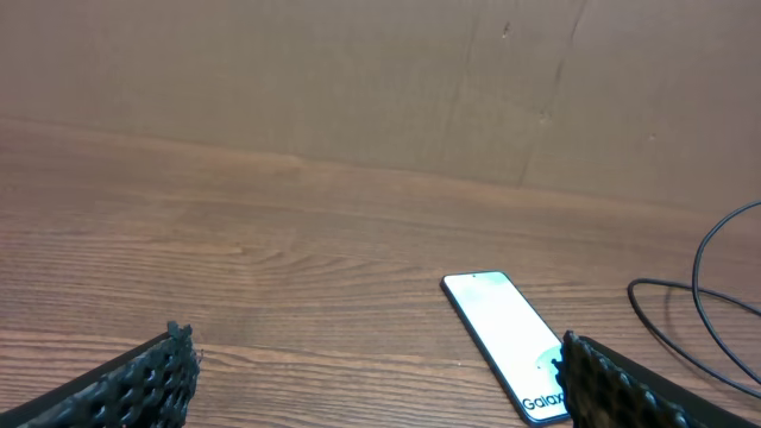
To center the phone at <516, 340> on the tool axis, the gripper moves 4.6 inches to the right and 6.8 inches down.
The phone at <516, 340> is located 10.8 inches from the end effector's fingertips.
